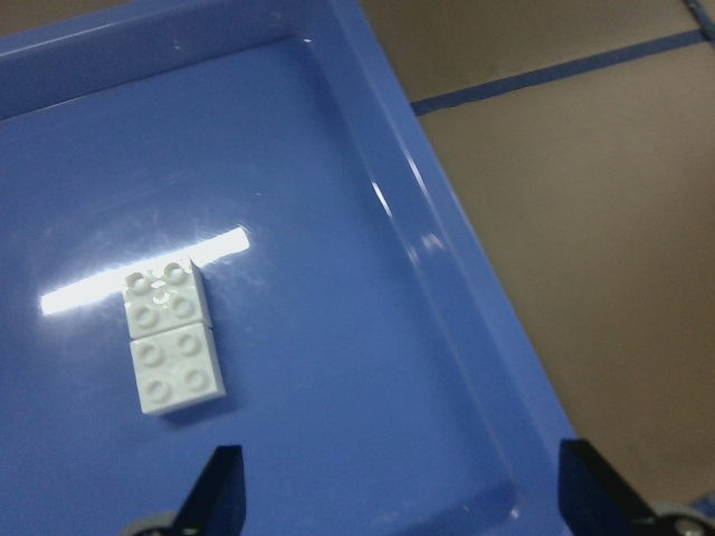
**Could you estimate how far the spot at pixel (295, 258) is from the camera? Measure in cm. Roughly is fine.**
roughly 26 cm

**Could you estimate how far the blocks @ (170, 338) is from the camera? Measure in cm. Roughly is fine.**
roughly 23 cm

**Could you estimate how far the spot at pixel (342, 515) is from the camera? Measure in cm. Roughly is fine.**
roughly 23 cm

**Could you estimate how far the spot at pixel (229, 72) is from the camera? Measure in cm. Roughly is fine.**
roughly 30 cm

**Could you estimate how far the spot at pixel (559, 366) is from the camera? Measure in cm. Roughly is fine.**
roughly 25 cm

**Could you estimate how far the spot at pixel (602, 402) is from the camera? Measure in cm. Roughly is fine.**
roughly 25 cm

